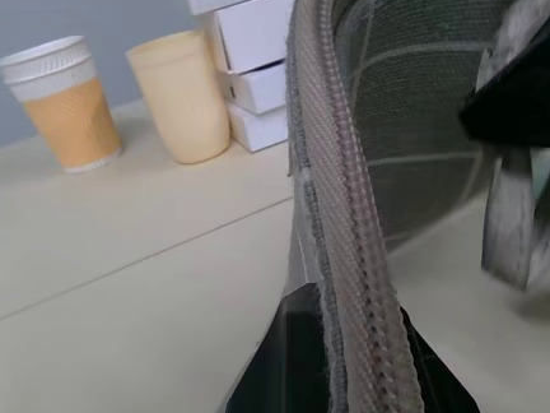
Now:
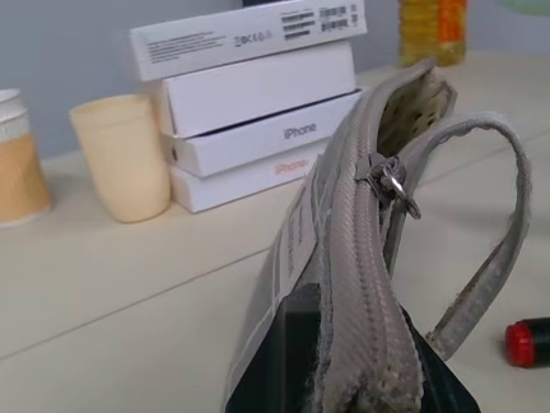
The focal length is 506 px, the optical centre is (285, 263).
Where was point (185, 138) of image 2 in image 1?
[239, 73]
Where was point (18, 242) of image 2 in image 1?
[88, 185]
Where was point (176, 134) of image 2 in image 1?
[230, 70]
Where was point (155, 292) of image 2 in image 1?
[204, 231]
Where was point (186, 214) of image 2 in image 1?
[245, 153]
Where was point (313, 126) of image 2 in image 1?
hidden
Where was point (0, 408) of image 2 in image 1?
[54, 337]
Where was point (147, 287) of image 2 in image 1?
[196, 226]
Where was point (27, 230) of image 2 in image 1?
[97, 173]
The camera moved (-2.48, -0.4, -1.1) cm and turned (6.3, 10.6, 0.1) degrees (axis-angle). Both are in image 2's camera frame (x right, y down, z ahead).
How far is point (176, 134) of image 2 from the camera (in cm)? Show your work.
Same point in image 1: (230, 70)
Lens distortion: small
With the camera's turn undone = (230, 70) rotated by (-6.3, -10.6, -0.1) degrees = (136, 126)
Parallax in x = 136 − 176 = -40 px
Pixels from centre = 136 − 285 = -149 px
Depth = (focal length × move right − pixels from centre × move ahead) / parallax = (506 × (-2.48) − (-149) × (-1.1)) / (-40) = (-1254.88 − 163.9) / (-40) = -1418.78 / (-40) = 35.5 cm
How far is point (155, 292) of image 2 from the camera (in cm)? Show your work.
Same point in image 1: (204, 231)
Lens distortion: small
With the camera's turn undone = (204, 231) rotated by (-6.3, -10.6, -0.1) degrees = (104, 287)
Parallax in x = 104 − 155 = -51 px
Pixels from centre = 104 − 285 = -181 px
Depth = (focal length × move right − pixels from centre × move ahead) / parallax = (506 × (-2.48) − (-181) × (-1.1)) / (-51) = (-1254.88 − 199.1) / (-51) = -1453.98 / (-51) = 28.5 cm
